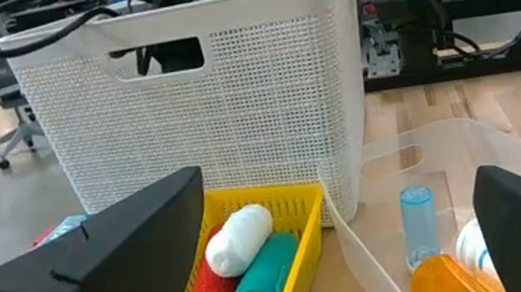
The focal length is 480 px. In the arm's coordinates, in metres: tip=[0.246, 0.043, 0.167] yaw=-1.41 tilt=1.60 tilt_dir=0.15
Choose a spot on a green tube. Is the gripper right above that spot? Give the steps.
Green tube: pixel (266, 276)
Going straight down, the gripper lands: below the picture
Gap right in the picture ≈ -0.064 m
Gap up in the picture ≈ 0.163 m
Picture right, in the arm's axes = (cos(yaw), sin(yaw)) = (cos(-1.41), sin(-1.41)) = (0.160, -0.987)
Picture up, in the arm's axes = (-sin(yaw), cos(yaw)) = (0.987, 0.160)
Move = gap right × picture right + gap up × picture up = -0.064 × (0.160, -0.987) + 0.163 × (0.987, 0.160) = (0.151, 0.089) m
Target = tip + move = (0.246, 0.043) + (0.151, 0.089) = (0.397, 0.132) m
Length of the move = √(0.151² + 0.089²) = 0.175 m
Lined up (within 0.02 m)? 0.175 ≥ 0.02, so no
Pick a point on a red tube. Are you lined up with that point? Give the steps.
Red tube: pixel (208, 291)
Going straight down, the gripper lands: below the picture
Gap right in the picture ≈ -0.106 m
Gap up in the picture ≈ 0.170 m
Picture right, in the arm's axes = (cos(yaw), sin(yaw)) = (cos(-1.41), sin(-1.41)) = (0.160, -0.987)
Picture up, in the arm's axes = (-sin(yaw), cos(yaw)) = (0.987, 0.160)
Move = gap right × picture right + gap up × picture up = -0.106 × (0.160, -0.987) + 0.170 × (0.987, 0.160) = (0.151, 0.132) m
Target = tip + move = (0.246, 0.043) + (0.151, 0.132) = (0.397, 0.175) m
Length of the move = √(0.151² + 0.132²) = 0.201 m
Lined up (within 0.02 m)? 0.201 ≥ 0.02, so no
